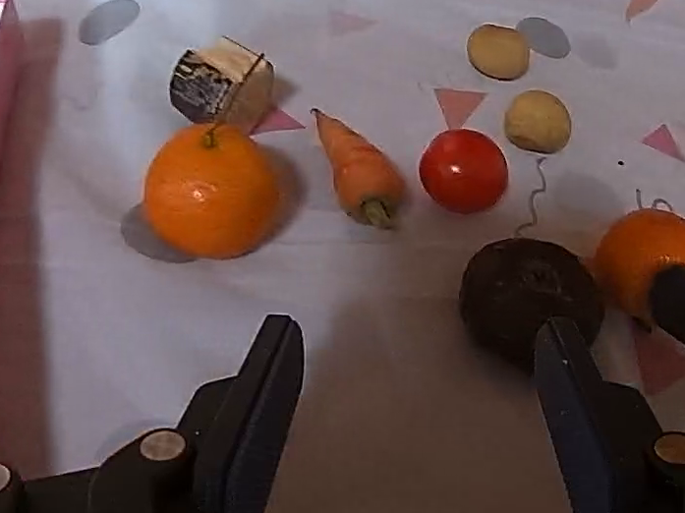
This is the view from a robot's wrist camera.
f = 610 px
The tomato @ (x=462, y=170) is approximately 0.031 m in width.
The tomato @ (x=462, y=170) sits 0.204 m from the camera.
